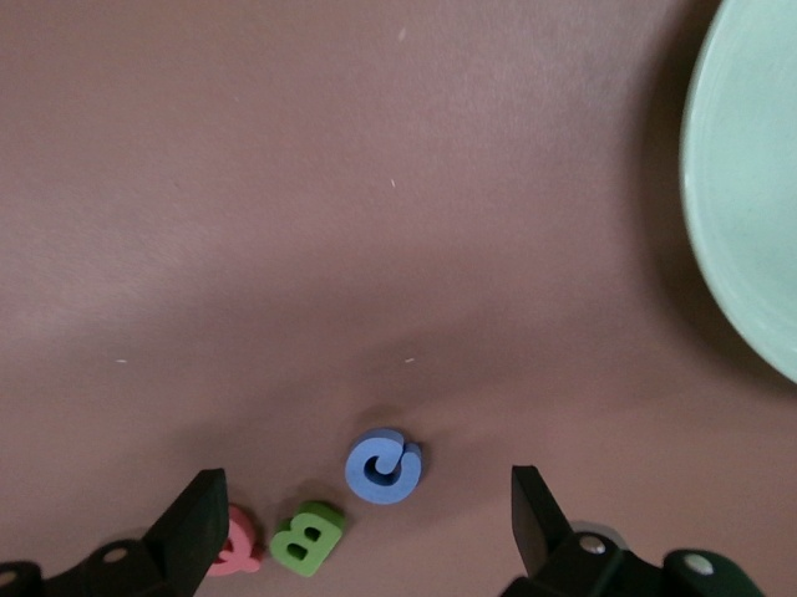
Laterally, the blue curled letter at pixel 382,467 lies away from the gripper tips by 0.3 cm to the right.
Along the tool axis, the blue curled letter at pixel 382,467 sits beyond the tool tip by 3.8 cm.
